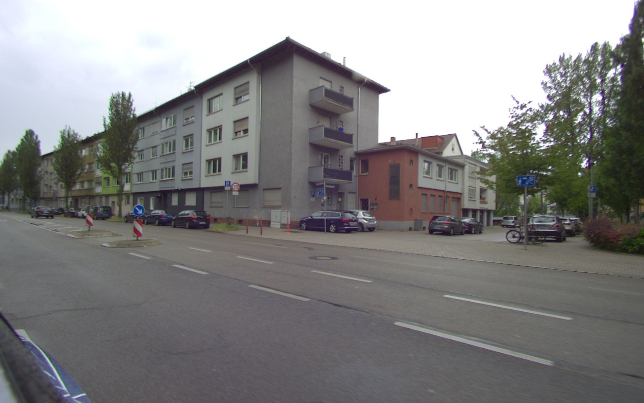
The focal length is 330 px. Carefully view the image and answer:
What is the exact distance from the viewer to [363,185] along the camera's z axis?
2973cm

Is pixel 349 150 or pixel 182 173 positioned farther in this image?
pixel 182 173

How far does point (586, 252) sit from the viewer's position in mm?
13365

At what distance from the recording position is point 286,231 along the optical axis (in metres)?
22.1

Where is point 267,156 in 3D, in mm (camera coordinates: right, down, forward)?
(-3952, -3397, 26621)

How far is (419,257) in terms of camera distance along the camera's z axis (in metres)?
11.4

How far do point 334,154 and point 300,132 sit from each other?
4.08 metres

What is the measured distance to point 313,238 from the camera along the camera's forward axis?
59.1ft

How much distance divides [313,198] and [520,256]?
1618cm

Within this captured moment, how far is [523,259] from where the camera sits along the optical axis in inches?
450

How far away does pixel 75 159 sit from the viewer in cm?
5355

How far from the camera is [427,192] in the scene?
30.5 metres

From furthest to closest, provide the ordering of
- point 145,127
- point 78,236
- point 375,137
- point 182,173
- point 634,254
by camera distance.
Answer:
1. point 145,127
2. point 182,173
3. point 375,137
4. point 78,236
5. point 634,254

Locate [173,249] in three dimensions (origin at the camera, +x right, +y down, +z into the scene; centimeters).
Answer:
(-480, 159, 1123)

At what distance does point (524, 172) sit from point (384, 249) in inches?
336

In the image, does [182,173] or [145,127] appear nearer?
[182,173]

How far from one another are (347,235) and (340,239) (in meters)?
1.90

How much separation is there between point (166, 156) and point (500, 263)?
37.3 metres

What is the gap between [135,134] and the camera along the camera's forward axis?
1563 inches

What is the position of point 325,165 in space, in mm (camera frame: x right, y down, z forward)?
(658, -2670, 26541)

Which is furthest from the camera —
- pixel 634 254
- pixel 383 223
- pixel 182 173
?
pixel 182 173

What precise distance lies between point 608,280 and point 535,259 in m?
3.69

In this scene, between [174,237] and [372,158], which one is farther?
[372,158]
